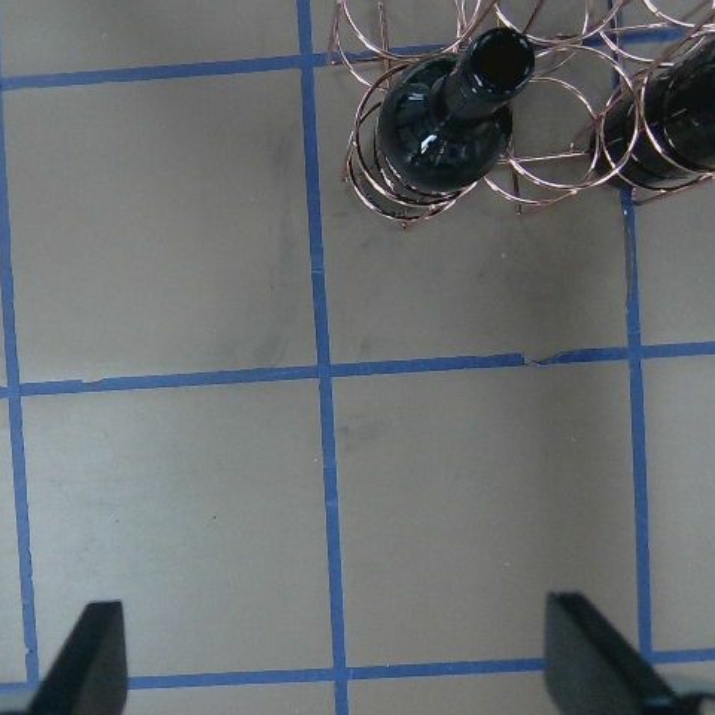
Prompt: How far left or right should I steer the arm to line up with the bottle at (446, 122)?
Response: 71 mm right

Prompt: How far ahead, along the approach direction, is the bottle at (446, 122) from the gripper fingers?
Response: 200 mm

Prompt: What vertical jog, in the tool frame, puts the fingertips in line with the bottle at (446, 122)?
Response: 158 mm up

